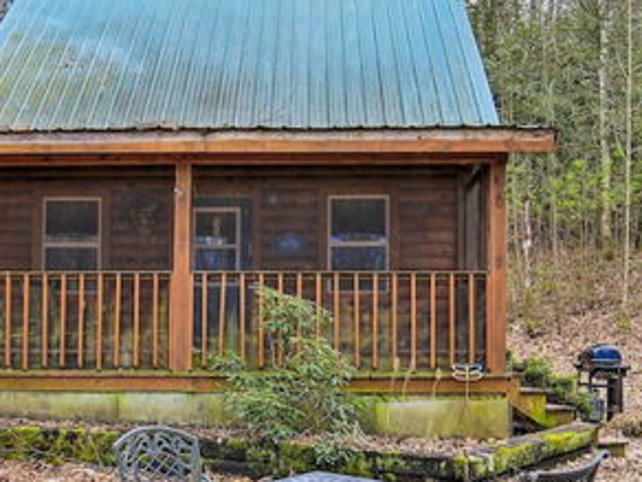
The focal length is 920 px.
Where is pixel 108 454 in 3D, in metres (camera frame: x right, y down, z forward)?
(-1.88, 1.88, 7.94)

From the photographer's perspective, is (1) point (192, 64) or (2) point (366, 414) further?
(1) point (192, 64)

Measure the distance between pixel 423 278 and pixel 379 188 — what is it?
91.0 inches

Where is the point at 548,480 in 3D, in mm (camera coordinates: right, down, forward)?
(879, 933, 3565)

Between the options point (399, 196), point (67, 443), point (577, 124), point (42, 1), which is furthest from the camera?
point (577, 124)

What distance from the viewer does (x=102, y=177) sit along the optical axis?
1173 centimetres

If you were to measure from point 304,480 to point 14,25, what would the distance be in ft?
34.1

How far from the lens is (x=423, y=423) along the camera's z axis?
29.3 ft

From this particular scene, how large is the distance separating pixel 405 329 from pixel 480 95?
3298 millimetres

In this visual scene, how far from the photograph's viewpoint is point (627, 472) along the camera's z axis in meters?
8.34

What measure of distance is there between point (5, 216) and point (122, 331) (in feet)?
11.0

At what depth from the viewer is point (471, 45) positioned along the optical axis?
1245 centimetres

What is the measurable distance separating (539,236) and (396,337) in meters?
15.1

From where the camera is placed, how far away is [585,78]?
67.0 ft

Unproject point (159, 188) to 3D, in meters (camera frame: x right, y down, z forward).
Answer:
(-2.09, -0.67, 11.81)

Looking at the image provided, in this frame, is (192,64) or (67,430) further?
(192,64)

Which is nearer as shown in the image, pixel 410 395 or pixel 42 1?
pixel 410 395

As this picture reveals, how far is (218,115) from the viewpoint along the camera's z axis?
36.4 ft

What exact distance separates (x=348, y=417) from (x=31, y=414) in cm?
326

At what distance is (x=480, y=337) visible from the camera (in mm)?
9216

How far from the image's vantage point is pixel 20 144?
351 inches

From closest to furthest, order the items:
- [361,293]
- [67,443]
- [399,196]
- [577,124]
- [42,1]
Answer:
[67,443] < [361,293] < [399,196] < [42,1] < [577,124]

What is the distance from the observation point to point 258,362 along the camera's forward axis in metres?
9.07
